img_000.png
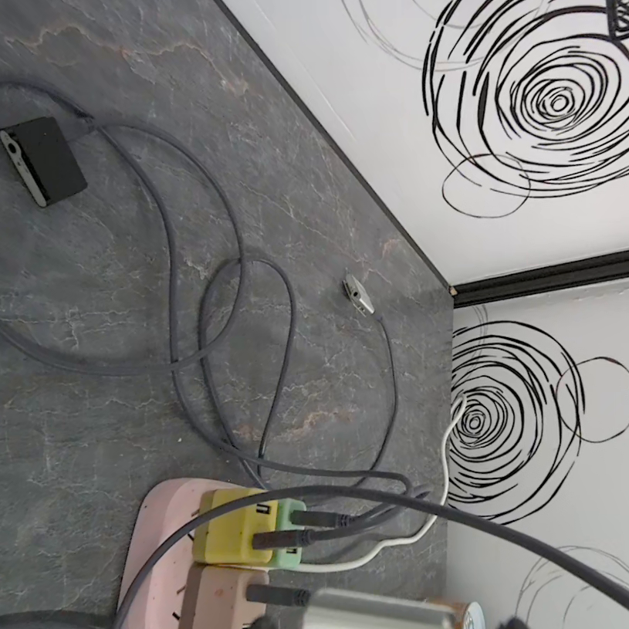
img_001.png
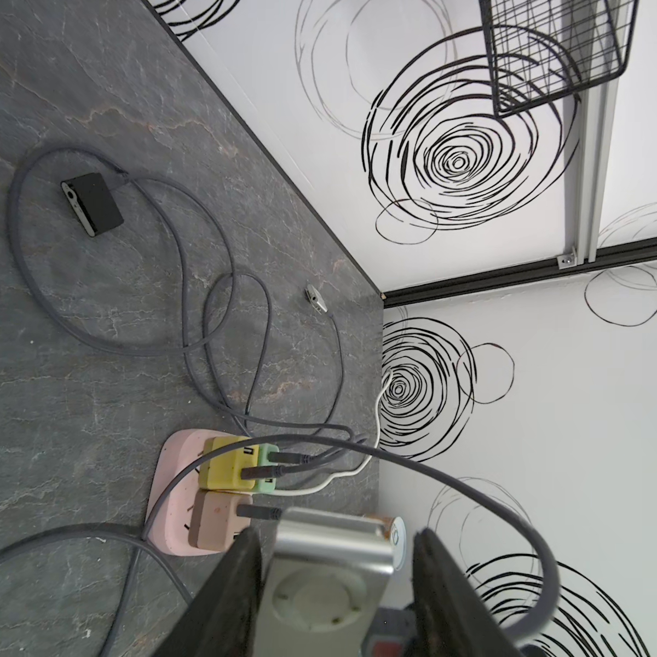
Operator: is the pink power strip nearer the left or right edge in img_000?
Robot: left
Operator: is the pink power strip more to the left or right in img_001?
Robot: left
